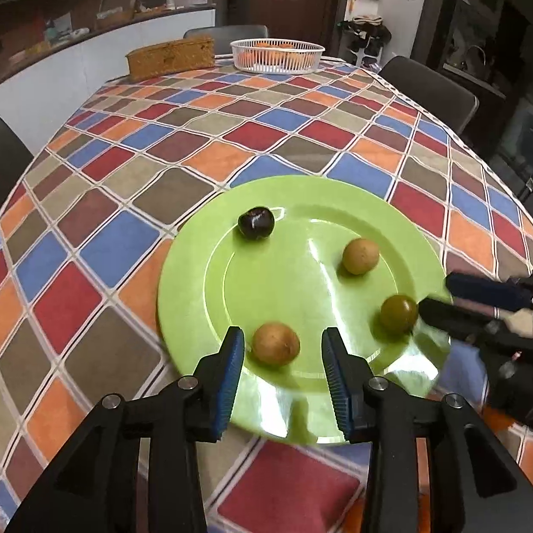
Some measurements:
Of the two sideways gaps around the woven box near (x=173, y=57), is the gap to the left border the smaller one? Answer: yes
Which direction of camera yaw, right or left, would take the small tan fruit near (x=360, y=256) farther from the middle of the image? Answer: left
